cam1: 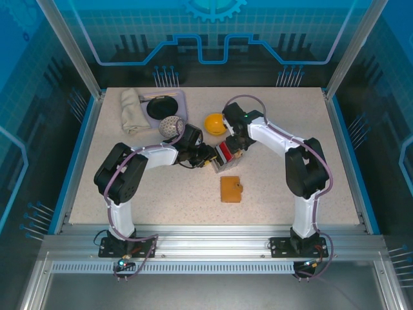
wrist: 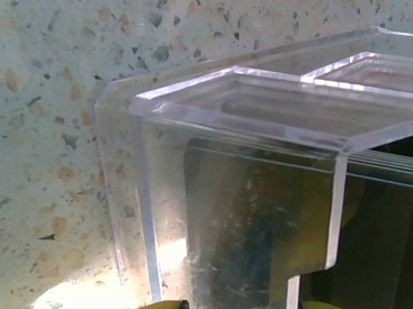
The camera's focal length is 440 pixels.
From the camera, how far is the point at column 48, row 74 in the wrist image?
3.2 inches

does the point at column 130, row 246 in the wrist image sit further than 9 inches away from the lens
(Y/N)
N

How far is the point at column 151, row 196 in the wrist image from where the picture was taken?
3.7 inches

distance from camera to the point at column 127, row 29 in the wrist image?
3.4 inches

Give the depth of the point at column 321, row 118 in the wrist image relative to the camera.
3.1 inches

